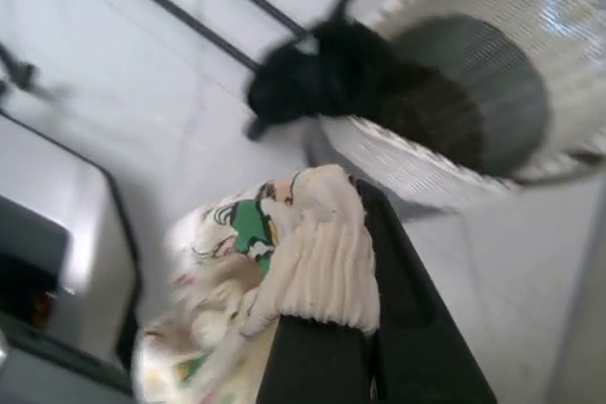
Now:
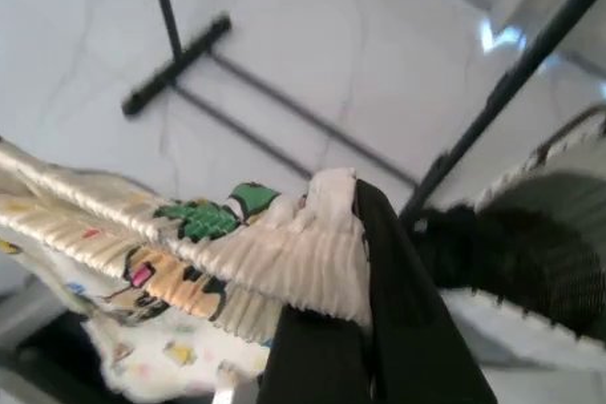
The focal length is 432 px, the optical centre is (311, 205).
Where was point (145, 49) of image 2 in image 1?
out of view
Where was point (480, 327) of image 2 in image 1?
[368, 171]
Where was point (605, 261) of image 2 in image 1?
[487, 121]
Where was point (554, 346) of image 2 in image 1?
[438, 180]
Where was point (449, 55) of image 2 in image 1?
out of view
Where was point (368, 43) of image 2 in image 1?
out of view
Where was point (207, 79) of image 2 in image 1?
out of view
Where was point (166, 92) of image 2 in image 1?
out of view
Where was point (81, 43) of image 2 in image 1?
out of view
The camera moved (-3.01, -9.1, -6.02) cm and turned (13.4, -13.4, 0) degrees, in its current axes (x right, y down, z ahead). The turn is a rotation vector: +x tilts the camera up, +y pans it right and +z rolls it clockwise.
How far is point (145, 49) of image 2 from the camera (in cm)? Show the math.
In image 1: out of view, so can't triangulate
Depth ≈ 116.5 cm
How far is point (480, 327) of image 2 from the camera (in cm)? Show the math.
In image 1: (368, 171)
Lens distortion: small
With the camera's turn undone = (368, 171) rotated by (-13.4, 13.4, 0) degrees = (478, 274)
Parallax in y = 274 - 327 = -53 px
Pixels from centre = 274 - 205 = 69 px
Depth = (focal length × move down - pixels from centre × move ahead) / parallax = (432 × (-9.1) - 69 × (-6.02)) / (-53) = (-3931.2 - (-415.38)) / (-53) = -3515.82 / (-53) = 66.3 cm
